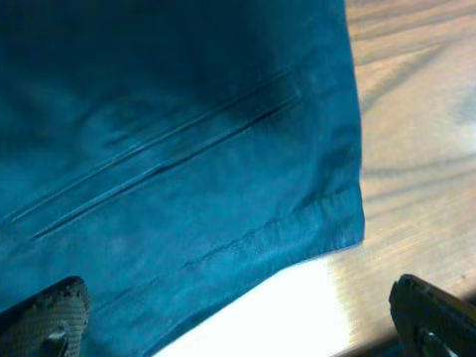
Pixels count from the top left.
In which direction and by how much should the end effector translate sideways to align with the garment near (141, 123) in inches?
left by 1.9
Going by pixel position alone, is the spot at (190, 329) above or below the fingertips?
below
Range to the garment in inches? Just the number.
6.2
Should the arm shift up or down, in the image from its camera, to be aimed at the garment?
up
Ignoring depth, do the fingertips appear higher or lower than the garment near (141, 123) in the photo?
lower
